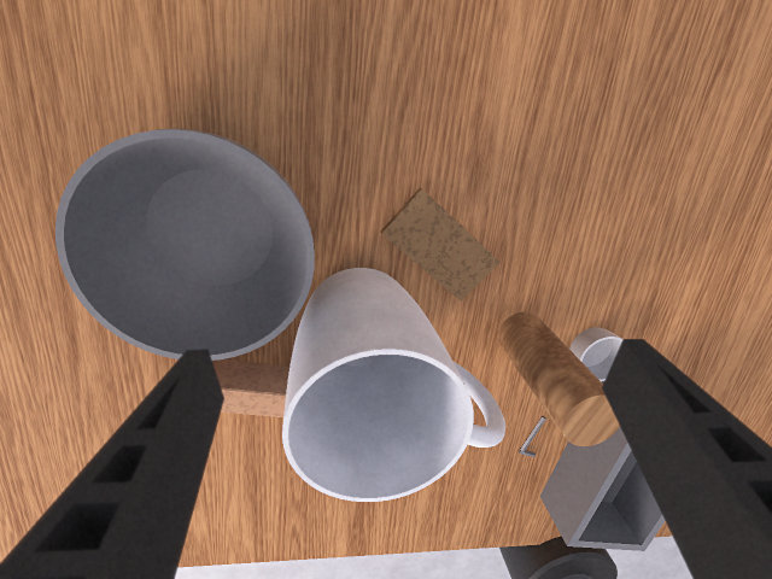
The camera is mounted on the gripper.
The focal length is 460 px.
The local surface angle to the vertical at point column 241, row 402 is 90°.
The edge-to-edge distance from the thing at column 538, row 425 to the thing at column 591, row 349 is 0.046 meters.
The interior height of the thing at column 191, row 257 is 0.042 meters.
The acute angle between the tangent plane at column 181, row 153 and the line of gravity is 37°.
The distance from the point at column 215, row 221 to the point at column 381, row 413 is 0.137 meters.
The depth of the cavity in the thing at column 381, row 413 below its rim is 0.097 meters.
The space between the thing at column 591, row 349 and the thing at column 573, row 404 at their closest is 0.022 meters.
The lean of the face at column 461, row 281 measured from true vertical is 90°.
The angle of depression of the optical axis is 65°.
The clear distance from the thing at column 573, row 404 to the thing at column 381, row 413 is 0.022 meters.
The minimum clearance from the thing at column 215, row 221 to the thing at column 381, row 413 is 0.006 meters.
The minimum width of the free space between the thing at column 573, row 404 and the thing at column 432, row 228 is 0.037 meters.
